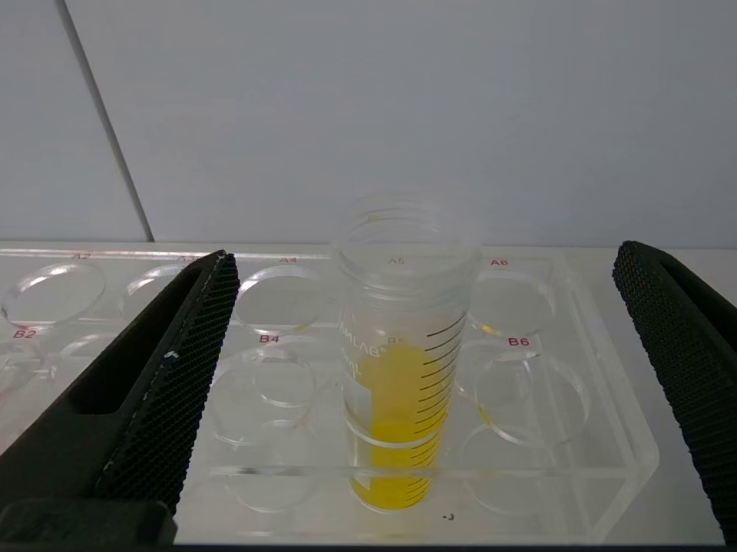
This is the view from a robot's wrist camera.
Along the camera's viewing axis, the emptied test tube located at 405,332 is 0.10 m out.
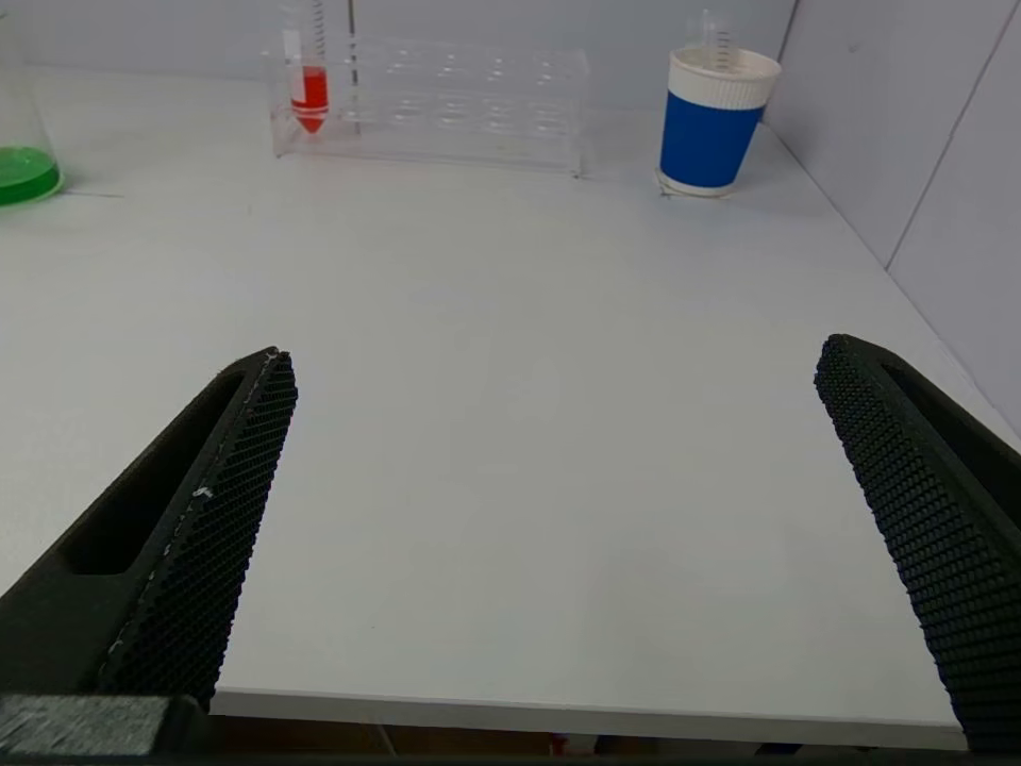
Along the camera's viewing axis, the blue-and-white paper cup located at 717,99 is 0.47 m out.
